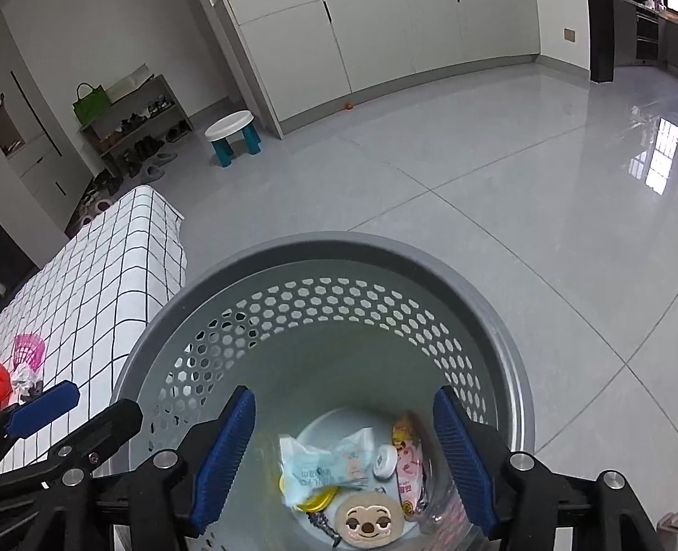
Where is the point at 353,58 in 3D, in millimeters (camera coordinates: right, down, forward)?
(70, -1120, 1465)

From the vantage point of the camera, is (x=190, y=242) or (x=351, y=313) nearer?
(x=351, y=313)

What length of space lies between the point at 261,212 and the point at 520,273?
0.877 m

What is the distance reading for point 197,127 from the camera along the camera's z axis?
2.463 m

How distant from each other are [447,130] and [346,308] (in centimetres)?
124.7

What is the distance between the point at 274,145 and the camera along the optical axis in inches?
62.41

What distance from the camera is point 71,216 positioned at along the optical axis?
1.828 m

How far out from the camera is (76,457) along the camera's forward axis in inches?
3.31

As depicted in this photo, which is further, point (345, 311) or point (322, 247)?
point (345, 311)

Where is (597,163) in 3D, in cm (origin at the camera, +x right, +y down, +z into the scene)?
(94.6, -45.1, 92.6)

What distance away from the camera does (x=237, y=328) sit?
27.5 cm

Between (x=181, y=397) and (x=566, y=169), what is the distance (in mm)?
1244

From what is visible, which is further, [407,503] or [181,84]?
[181,84]

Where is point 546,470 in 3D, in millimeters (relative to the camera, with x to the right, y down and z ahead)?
(52, 46, 61)

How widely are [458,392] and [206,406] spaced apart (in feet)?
0.694

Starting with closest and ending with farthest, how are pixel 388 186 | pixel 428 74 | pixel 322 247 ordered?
pixel 322 247
pixel 388 186
pixel 428 74

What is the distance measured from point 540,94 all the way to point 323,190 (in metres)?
1.350

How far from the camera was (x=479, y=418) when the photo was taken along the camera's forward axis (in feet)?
0.574

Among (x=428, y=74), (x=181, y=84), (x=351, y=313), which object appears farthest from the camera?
(x=181, y=84)

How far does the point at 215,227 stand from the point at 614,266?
1312 millimetres

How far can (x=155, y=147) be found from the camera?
2.419 meters

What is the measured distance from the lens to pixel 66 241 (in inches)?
65.78

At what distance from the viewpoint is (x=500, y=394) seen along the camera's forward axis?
14.3 cm
